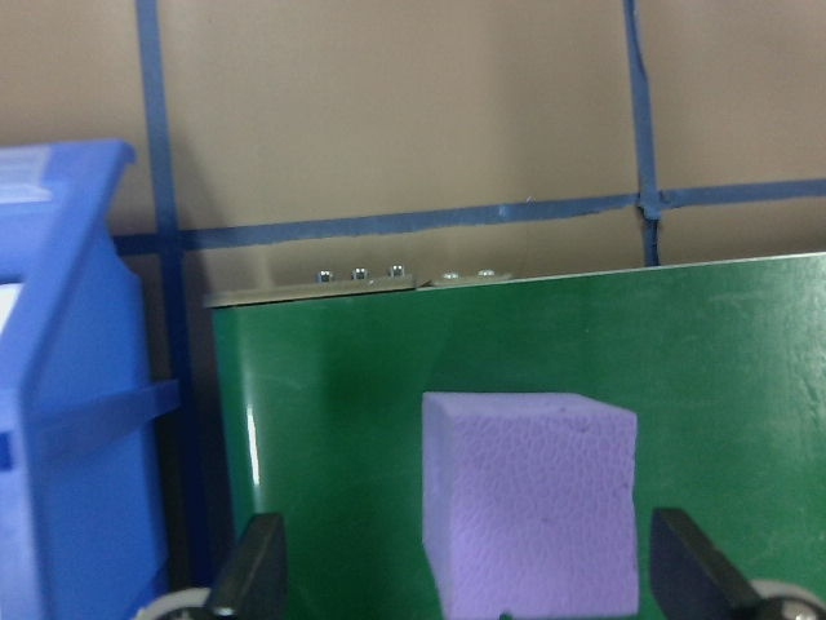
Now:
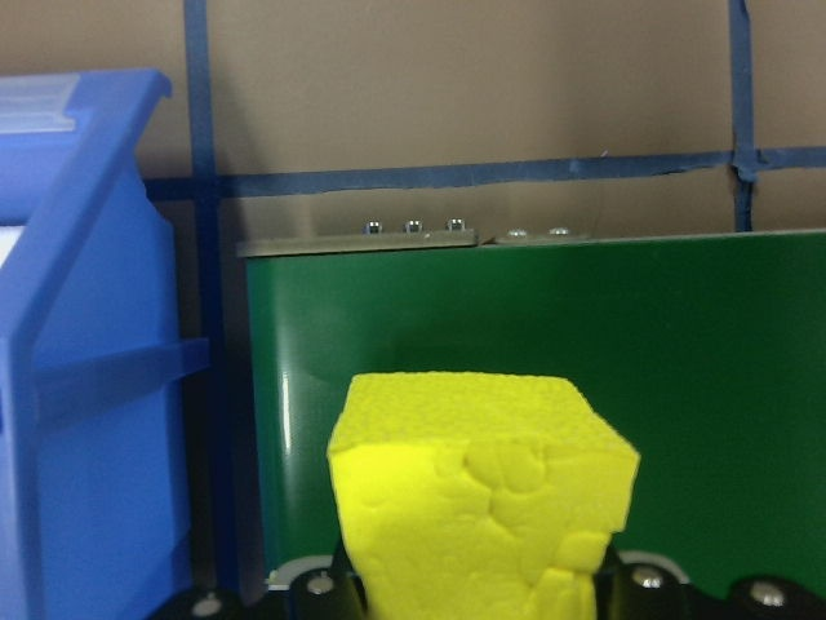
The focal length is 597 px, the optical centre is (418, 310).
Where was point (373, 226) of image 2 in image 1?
[324, 275]
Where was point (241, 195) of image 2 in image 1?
[203, 248]
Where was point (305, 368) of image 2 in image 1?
[268, 404]
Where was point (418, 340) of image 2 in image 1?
[369, 373]
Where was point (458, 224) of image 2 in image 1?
[399, 270]
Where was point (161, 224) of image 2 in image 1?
[129, 277]
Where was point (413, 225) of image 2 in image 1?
[359, 272]
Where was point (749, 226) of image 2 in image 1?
[656, 258]
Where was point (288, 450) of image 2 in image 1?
[257, 481]
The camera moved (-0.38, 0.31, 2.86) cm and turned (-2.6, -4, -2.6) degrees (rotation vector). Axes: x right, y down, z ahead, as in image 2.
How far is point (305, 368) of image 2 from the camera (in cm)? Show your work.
In image 1: (268, 404)
Lens distortion: small
Without the rotation = (268, 404) rotated by (2.6, 4, 2.6) degrees = (309, 369)
Disparity in x = 309 − 305 = 4 px, too small to triangulate
Depth by eye ≈ 19.7 cm
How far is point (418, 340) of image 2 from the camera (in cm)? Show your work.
In image 1: (369, 373)
Lens distortion: small
Without the rotation = (369, 373) rotated by (2.6, 4, 2.6) degrees = (409, 344)
Disparity in x = 409 − 418 = -9 px, too small to triangulate
Depth by eye ≈ 19.7 cm
